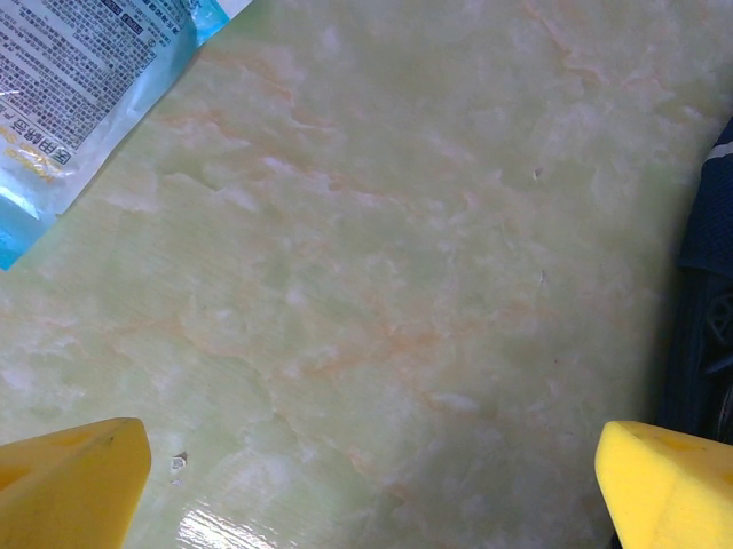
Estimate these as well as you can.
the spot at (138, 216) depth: 21 cm
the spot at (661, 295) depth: 29 cm
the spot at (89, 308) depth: 20 cm
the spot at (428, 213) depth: 25 cm
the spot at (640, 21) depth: 28 cm
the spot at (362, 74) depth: 23 cm
